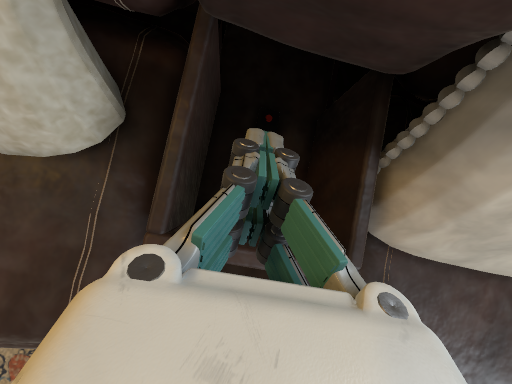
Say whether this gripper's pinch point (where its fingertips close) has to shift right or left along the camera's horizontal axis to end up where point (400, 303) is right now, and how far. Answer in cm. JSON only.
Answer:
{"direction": "right", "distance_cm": 3.7}

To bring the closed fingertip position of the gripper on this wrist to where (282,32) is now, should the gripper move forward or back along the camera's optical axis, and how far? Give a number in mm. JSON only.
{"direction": "forward", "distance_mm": 98}

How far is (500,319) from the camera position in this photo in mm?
400

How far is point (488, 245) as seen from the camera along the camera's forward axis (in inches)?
11.92

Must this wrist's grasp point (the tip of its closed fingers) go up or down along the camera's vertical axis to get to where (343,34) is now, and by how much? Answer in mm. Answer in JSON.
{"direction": "up", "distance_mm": 141}

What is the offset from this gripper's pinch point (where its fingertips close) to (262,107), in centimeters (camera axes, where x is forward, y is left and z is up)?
(36.0, -1.4, 18.3)

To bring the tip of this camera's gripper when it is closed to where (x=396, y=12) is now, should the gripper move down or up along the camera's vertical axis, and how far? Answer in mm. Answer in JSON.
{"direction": "up", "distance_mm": 115}

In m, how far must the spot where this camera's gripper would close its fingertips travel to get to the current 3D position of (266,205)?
0.04

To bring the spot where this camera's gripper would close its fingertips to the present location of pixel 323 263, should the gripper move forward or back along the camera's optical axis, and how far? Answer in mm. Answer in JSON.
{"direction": "back", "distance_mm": 75}

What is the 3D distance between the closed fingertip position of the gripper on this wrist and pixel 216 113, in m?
0.41

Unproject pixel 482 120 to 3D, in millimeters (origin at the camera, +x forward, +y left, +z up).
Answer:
(211, -218, 69)

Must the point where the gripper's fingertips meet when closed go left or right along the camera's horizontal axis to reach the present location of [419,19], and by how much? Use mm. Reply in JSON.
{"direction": "right", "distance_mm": 118}

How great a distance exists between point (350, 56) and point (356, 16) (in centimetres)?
9.4

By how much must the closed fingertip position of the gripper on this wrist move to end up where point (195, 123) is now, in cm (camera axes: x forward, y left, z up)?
(15.5, 8.5, 8.2)

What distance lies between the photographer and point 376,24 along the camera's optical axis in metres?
0.18

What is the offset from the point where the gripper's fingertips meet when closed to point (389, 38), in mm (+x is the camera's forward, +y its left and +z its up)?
(53, -122, 128)

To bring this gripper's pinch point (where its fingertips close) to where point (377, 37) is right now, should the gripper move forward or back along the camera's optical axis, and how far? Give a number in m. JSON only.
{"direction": "forward", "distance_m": 0.055}

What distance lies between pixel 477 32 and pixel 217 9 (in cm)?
23.4

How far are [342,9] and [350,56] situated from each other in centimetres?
10.4

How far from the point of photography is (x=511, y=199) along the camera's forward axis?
0.24 m
